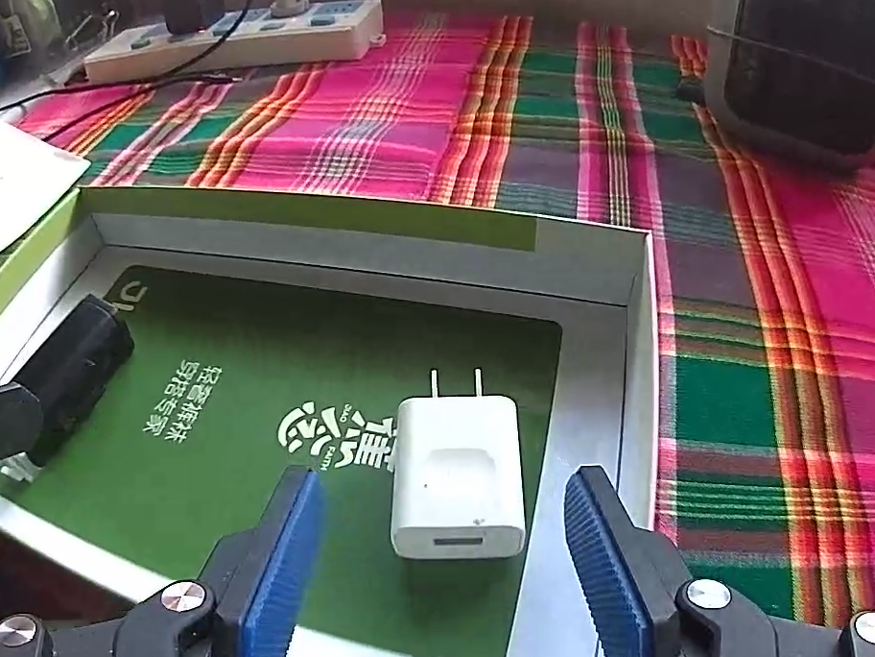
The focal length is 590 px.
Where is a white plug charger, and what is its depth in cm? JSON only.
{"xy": [458, 486], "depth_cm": 14.3}
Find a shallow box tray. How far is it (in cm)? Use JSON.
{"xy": [345, 223], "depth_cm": 21.1}
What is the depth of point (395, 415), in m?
0.18
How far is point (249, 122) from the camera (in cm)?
32.3
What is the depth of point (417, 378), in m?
0.19
